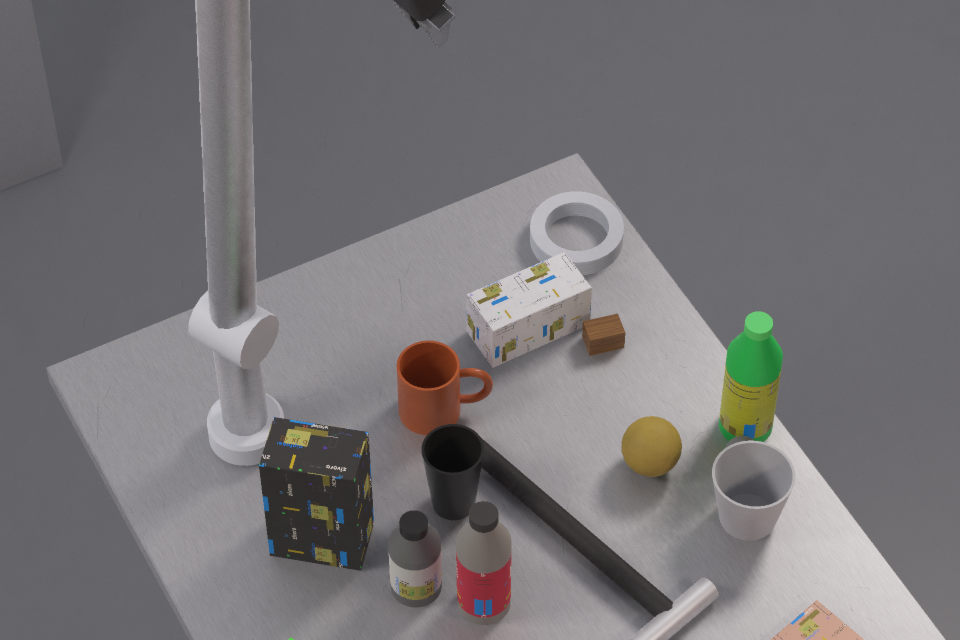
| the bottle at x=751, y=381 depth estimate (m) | 2.76 |
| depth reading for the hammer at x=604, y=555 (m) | 2.73 |
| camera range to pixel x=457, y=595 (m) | 2.71 |
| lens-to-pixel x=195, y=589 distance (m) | 2.74 |
